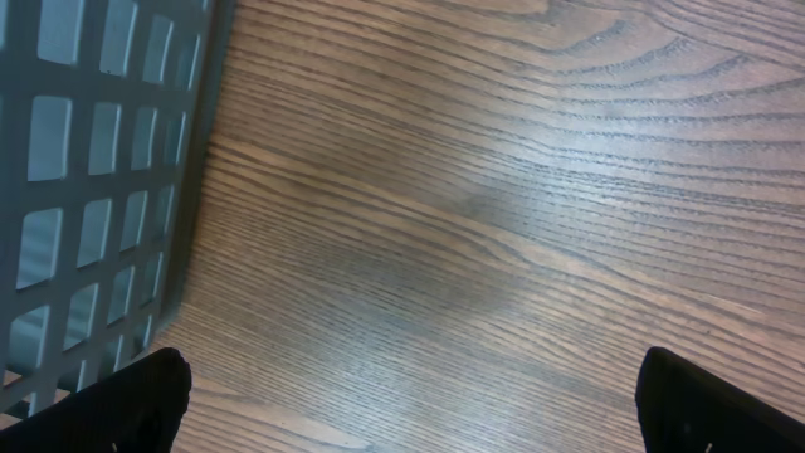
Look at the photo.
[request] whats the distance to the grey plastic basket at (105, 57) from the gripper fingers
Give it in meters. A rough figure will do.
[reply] roughly 0.15 meters
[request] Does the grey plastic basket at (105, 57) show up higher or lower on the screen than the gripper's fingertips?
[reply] higher
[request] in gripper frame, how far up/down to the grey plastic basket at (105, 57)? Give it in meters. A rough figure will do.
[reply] 0.06 meters up
